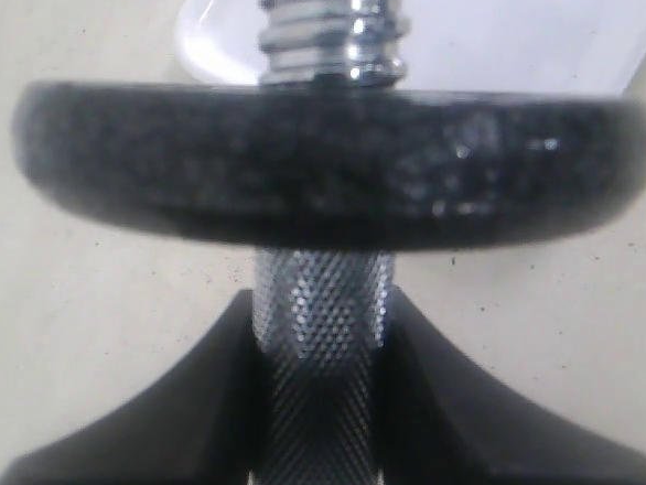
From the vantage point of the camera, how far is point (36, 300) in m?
0.269

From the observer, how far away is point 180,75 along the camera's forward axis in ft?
0.942

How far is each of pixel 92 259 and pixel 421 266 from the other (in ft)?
0.528

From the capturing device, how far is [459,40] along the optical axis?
0.243 m

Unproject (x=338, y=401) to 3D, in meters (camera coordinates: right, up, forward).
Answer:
(0.003, -0.028, 0.098)

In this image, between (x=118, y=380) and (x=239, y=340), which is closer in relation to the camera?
(x=239, y=340)

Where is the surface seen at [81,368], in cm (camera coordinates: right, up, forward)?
(-11.0, -5.7, 24.9)

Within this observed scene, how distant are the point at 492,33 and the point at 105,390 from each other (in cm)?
23.1

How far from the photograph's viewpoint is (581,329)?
0.192 m

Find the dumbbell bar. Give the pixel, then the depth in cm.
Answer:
(320, 345), 9.6 cm

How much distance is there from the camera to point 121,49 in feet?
1.009

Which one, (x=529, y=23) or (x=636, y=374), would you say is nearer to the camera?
(x=636, y=374)

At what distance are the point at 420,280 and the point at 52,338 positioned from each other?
0.574 ft

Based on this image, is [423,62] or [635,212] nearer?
[635,212]

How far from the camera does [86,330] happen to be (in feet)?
0.835

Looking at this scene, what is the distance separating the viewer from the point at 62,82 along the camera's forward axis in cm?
31.2

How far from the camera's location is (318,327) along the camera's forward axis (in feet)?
0.313

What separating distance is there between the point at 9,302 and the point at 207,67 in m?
0.156
